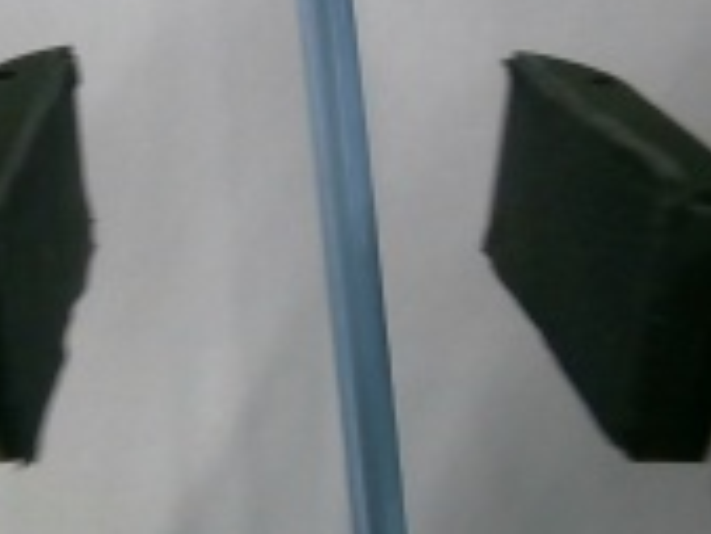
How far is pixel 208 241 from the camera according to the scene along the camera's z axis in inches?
8.68

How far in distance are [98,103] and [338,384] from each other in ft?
0.307

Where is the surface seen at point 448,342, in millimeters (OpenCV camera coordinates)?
(21, 18, 225)

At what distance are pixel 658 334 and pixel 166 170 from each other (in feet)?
0.517

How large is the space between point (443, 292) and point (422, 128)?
46 millimetres

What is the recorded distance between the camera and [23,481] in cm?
19.2

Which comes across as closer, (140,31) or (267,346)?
(267,346)

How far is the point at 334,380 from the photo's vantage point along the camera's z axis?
0.707ft

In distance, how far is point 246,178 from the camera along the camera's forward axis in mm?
229

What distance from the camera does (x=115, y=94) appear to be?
0.229 m

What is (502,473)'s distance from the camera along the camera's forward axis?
0.217m

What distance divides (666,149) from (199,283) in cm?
14.2

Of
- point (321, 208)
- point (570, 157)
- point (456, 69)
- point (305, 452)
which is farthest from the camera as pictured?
point (456, 69)

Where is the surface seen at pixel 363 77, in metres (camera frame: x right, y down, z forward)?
(0.002, -0.051, 0.247)

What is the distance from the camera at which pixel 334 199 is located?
0.232 metres

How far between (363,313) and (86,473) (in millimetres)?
74

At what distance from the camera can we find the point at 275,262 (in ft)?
0.730

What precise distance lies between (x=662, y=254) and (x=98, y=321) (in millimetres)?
150

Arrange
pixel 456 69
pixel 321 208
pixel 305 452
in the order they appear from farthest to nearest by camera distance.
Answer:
1. pixel 456 69
2. pixel 321 208
3. pixel 305 452

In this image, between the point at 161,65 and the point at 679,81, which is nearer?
the point at 161,65

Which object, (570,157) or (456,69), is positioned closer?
(570,157)

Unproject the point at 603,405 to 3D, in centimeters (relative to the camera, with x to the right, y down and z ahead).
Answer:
(2.5, 1.4, 9.7)

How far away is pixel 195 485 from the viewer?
20.0 centimetres
